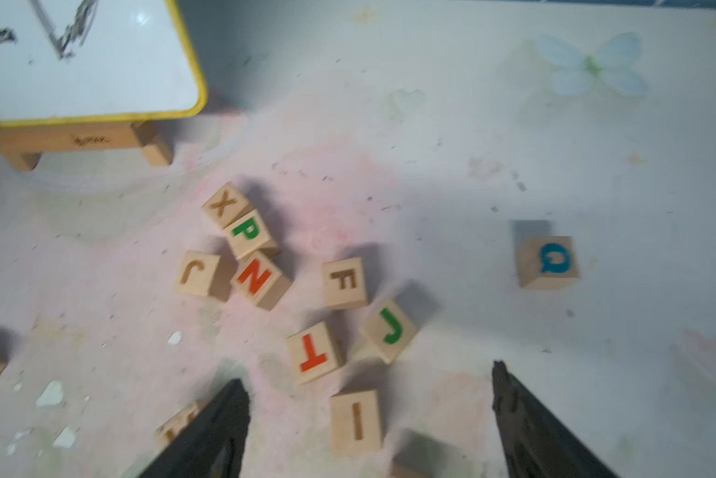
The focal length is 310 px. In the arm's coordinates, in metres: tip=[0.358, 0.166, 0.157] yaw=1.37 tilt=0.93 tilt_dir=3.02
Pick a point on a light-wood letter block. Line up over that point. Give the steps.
Light-wood letter block: at (316, 359)
Where the gripper would land: (384, 381)
Gap right in the picture ≈ -0.044 m
Gap up in the picture ≈ 0.012 m
Picture right, in the arm's axes = (cos(yaw), sin(yaw)) = (cos(1.37), sin(1.37)) = (0.199, 0.980)
Picture up, in the arm's axes = (-sin(yaw), cos(yaw)) = (-0.980, 0.199)
Move = gap right × picture right + gap up × picture up = -0.044 × (0.199, 0.980) + 0.012 × (-0.980, 0.199) = (-0.021, -0.041) m
Goal = tip + move = (0.358, 0.166) + (-0.021, -0.041) = (0.337, 0.125) m
Length of the move = √((-0.021)² + (-0.041)²) = 0.046 m
Lined up already (within 0.02 m)? 0.046 ≥ 0.02, so no
